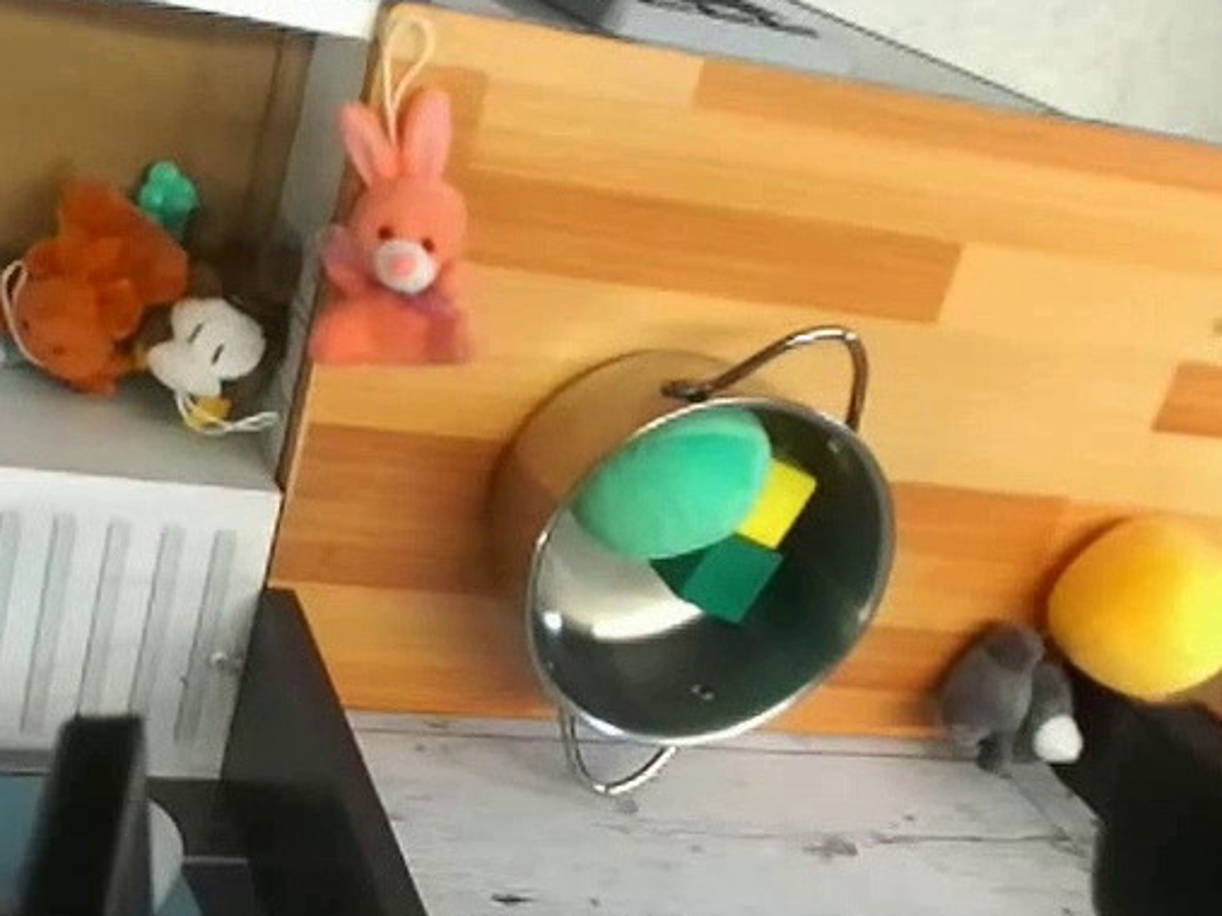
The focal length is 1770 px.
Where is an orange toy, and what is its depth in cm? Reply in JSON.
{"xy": [97, 276], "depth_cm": 58.5}
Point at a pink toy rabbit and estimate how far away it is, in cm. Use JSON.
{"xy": [396, 324], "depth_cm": 53.7}
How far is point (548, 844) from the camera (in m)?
0.59
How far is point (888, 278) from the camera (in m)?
0.63
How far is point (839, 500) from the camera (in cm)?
59.7
